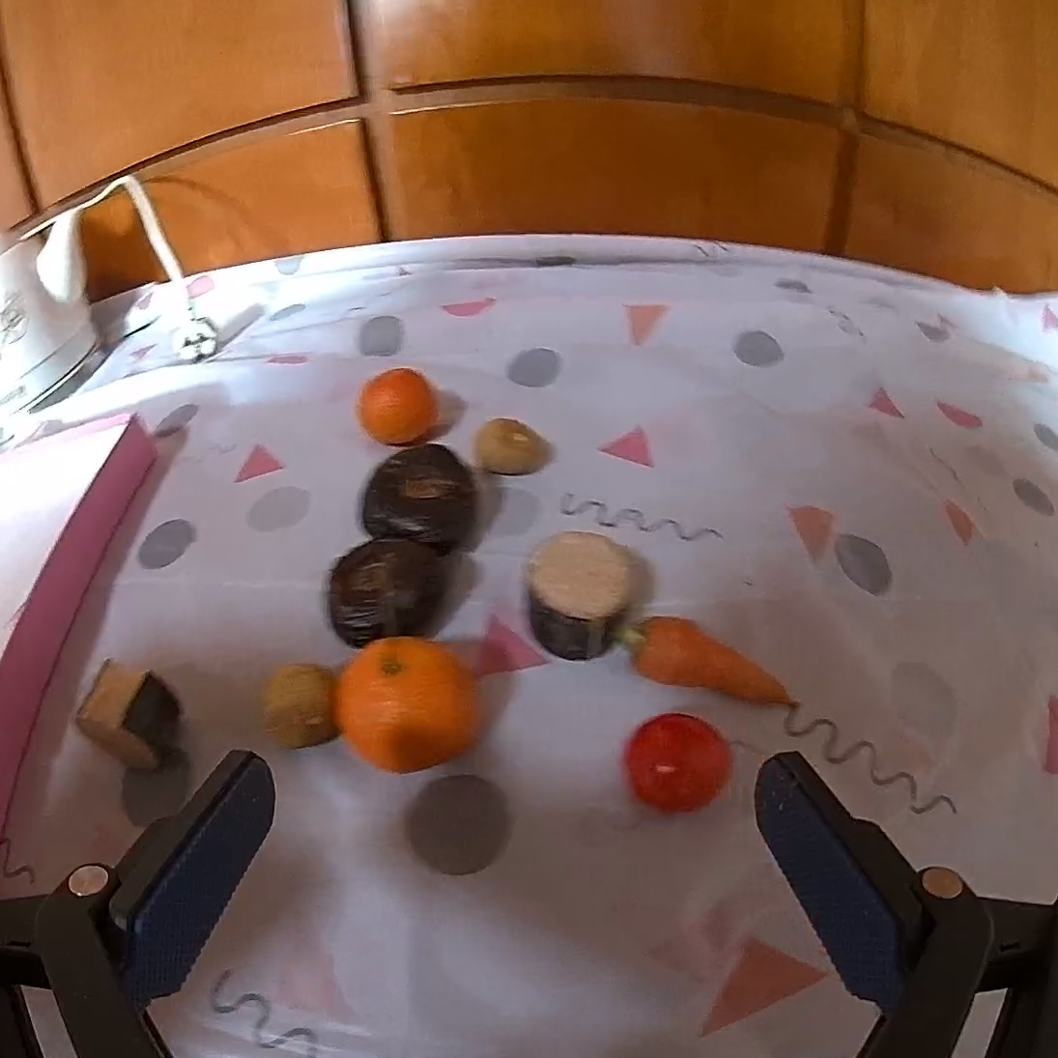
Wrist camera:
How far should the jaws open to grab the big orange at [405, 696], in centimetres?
4.0

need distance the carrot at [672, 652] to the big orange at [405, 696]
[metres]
0.084

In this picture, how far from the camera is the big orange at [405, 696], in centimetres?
15.7

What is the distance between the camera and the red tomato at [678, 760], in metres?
0.153

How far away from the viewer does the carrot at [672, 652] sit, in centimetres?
18.2

